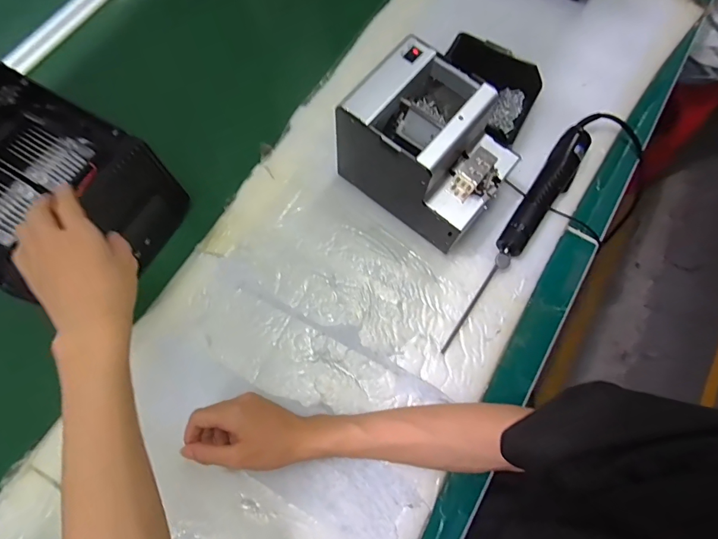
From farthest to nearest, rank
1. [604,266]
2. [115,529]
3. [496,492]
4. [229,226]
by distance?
[604,266] → [229,226] → [496,492] → [115,529]

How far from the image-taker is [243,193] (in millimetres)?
557

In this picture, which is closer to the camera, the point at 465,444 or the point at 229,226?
the point at 465,444

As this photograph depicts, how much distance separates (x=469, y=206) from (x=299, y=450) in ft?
1.04

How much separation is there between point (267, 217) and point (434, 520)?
1.325 feet

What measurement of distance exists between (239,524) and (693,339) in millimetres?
1356

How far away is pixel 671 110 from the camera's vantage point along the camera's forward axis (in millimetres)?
1113

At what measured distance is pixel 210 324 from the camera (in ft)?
1.64

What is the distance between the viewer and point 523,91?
577 mm

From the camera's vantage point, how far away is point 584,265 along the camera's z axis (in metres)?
0.55

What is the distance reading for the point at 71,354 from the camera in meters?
0.31

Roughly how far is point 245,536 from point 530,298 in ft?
1.37

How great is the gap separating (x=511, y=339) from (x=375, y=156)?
10.72 inches

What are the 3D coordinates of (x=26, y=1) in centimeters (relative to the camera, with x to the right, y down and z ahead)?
(-64.6, -52.0, 81.7)

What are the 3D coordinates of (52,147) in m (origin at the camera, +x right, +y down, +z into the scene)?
(-0.343, -0.136, 0.470)

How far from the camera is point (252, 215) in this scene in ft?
1.80

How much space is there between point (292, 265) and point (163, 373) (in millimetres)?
190

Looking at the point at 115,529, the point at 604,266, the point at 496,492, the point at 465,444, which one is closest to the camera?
the point at 115,529

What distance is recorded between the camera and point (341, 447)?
0.41m

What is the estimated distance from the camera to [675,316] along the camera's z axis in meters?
1.25

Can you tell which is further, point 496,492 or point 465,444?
point 496,492

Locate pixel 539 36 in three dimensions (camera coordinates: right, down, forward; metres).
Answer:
(0.294, -0.379, 0.684)

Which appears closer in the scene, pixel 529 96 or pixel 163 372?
pixel 163 372
